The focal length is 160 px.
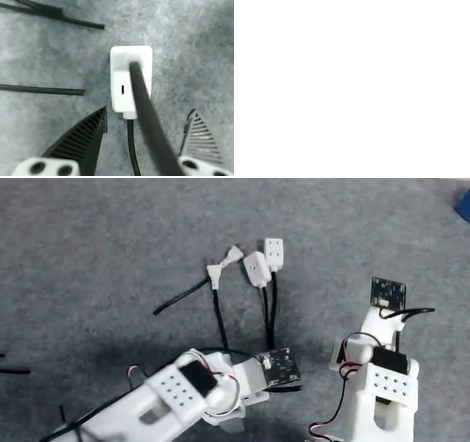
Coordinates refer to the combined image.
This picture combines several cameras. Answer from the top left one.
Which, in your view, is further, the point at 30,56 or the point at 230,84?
the point at 30,56

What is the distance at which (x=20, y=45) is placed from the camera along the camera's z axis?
0.15 m

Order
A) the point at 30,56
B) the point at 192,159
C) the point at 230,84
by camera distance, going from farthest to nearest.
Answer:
the point at 30,56
the point at 230,84
the point at 192,159

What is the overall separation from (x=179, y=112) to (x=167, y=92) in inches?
0.76

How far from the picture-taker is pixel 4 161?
0.18 m

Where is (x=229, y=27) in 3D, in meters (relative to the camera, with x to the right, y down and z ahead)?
(0.082, -0.044, 0.120)

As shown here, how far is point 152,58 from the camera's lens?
0.438 feet

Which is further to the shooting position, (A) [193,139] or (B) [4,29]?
(B) [4,29]

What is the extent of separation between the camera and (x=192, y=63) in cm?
12.9

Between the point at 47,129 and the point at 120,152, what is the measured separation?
0.239 feet

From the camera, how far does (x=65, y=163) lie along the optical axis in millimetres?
73

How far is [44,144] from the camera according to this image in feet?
0.54

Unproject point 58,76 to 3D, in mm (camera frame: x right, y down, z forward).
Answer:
(-53, -10, 149)

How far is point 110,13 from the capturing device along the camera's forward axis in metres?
0.13

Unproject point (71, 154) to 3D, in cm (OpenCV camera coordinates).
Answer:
(-2.3, 3.3, 8.4)

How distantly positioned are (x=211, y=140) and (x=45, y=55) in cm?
14.1

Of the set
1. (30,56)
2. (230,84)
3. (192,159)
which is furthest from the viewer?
(30,56)

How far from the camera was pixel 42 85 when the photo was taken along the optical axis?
153mm

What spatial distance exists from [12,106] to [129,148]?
0.12m

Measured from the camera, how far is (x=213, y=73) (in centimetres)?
12.7

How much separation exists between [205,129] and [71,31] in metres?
0.12

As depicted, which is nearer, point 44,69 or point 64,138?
point 64,138

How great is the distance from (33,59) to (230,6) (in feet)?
0.54
